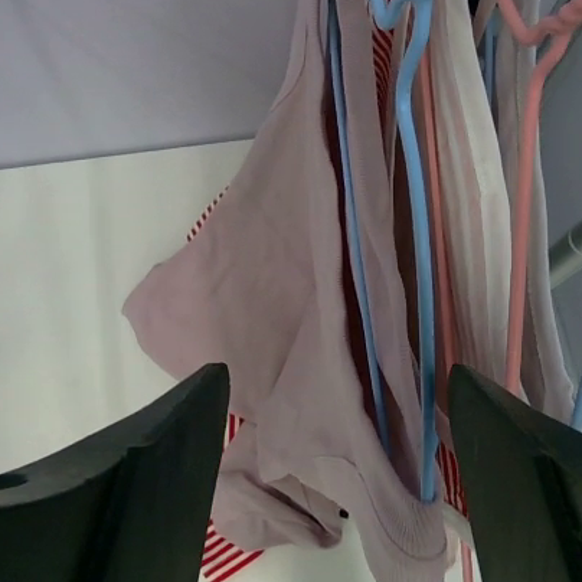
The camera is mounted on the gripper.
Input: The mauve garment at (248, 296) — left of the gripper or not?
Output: Yes.
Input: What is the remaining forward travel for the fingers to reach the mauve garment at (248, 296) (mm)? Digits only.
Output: 265
